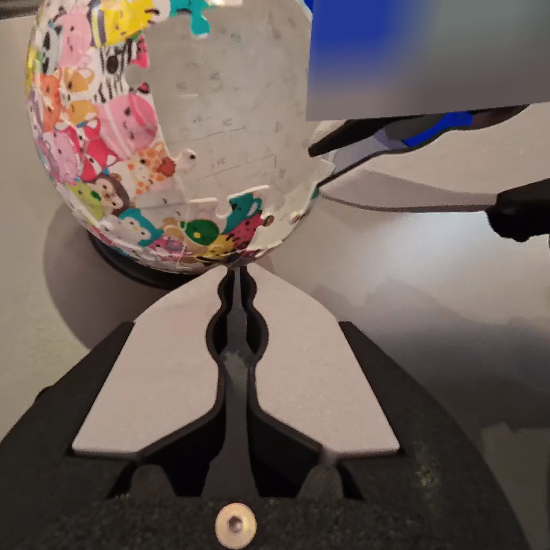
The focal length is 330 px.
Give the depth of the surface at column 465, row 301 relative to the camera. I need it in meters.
0.309 meters, roughly.
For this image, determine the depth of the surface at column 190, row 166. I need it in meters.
Somewhere near 0.101 meters.
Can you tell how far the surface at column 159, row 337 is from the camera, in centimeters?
About 8.6 centimeters.
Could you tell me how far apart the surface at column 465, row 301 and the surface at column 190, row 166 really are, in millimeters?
approx 286 millimeters
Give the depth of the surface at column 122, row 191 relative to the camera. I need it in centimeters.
10.3 centimeters.
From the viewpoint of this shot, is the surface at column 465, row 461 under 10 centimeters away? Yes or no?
Yes.
